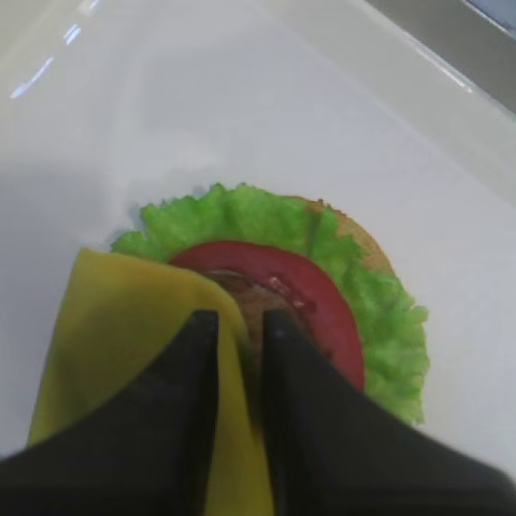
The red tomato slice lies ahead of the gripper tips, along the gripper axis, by 4 cm.
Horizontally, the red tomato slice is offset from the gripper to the right.
